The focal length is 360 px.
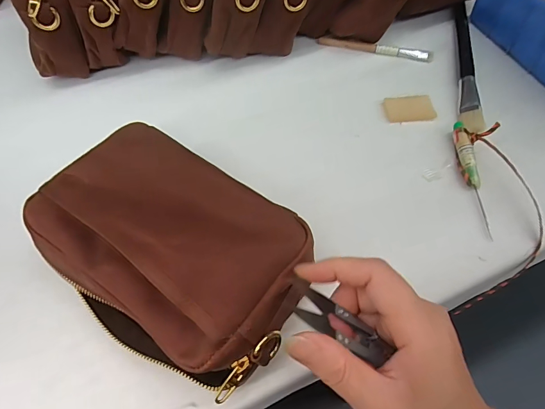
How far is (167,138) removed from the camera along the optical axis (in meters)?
0.29

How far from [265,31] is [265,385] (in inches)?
13.48

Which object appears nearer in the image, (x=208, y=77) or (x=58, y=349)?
(x=58, y=349)

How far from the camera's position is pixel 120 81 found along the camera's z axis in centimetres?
43.0

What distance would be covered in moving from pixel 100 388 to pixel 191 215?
133 millimetres

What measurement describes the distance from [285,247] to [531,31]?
1.234ft

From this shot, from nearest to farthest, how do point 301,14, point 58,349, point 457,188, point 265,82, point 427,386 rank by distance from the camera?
point 427,386
point 58,349
point 457,188
point 301,14
point 265,82

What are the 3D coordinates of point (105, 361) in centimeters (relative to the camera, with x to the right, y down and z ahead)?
(-11.7, 11.0, 25.4)

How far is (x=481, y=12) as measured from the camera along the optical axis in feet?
1.43

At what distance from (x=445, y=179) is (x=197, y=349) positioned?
0.25m

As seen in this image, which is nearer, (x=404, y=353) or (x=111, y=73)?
(x=404, y=353)

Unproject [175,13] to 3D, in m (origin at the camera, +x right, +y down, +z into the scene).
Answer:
(-0.100, -0.196, 0.374)

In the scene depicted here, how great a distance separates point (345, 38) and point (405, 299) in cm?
36.1

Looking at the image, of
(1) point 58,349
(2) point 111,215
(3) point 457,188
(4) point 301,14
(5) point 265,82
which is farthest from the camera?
(5) point 265,82

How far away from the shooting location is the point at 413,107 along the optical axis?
0.37m

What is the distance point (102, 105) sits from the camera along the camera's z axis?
0.41 m

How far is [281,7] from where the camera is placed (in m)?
0.37

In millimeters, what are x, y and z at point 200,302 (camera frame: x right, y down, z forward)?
(-41, 56, 208)

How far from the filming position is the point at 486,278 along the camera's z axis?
11.13 inches

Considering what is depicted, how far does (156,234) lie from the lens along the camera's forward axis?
0.22 metres

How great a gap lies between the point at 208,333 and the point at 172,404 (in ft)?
0.24

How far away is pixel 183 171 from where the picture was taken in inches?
10.23

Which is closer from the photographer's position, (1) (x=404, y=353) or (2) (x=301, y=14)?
(1) (x=404, y=353)
